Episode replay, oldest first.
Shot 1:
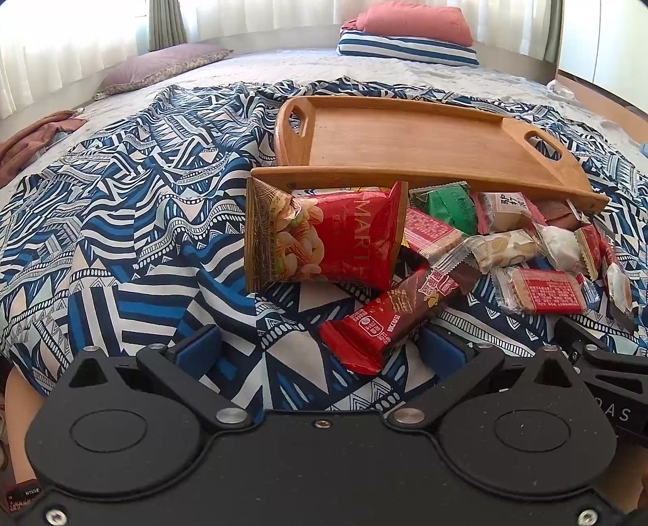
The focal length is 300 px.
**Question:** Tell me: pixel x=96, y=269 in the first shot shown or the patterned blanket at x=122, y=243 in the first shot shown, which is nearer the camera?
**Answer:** Pixel x=96, y=269 in the first shot shown is nearer.

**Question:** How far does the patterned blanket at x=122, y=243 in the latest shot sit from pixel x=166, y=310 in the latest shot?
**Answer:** My estimate is 3.4 inches.

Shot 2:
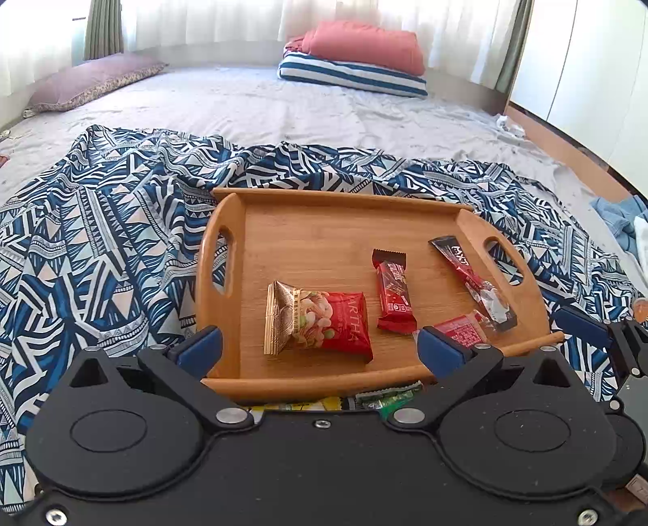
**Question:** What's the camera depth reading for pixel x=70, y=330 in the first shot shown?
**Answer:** Somewhere near 5.3 inches.

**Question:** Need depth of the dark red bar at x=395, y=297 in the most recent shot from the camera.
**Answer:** The depth is 10.2 inches.

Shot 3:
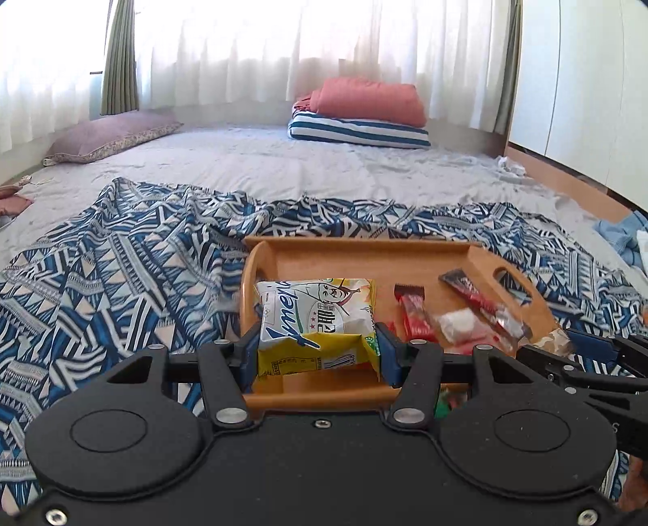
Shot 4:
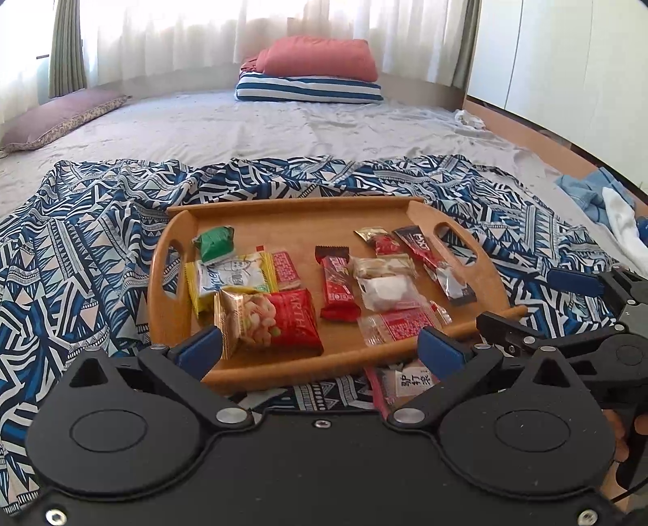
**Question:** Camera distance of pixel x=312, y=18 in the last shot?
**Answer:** I'd say 47.6 inches.

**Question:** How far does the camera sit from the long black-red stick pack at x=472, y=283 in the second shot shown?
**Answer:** Around 11.4 inches.

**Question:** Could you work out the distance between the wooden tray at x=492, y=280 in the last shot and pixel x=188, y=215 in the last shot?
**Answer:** Just about 14.4 inches.

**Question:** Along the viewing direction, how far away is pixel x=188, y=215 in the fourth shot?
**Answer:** Pixel x=188, y=215 in the fourth shot sits about 13.6 inches away.

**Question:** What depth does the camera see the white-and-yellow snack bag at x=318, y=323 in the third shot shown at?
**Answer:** 5.6 inches.

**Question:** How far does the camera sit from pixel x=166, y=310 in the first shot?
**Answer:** Estimated at 6.0 inches.

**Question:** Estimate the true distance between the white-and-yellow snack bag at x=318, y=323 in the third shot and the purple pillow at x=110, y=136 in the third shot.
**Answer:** Straight line: 52.8 inches.

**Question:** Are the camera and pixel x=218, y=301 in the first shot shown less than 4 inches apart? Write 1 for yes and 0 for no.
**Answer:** 0

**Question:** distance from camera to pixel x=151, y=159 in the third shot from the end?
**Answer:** It's 17.0 inches away.

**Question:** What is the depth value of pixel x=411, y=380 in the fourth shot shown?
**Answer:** It's 8.0 inches away.

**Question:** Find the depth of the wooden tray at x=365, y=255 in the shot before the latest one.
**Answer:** I'd estimate 16.2 inches.

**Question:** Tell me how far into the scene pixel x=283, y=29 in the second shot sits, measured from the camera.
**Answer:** Roughly 45.9 inches.

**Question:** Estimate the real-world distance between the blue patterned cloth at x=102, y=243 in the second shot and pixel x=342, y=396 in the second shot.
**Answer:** It comes to 11.6 inches.

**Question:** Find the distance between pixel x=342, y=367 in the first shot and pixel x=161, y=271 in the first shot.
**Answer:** Just about 4.9 inches.

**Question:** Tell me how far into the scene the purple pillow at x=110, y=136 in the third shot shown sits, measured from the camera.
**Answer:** Roughly 38.5 inches.

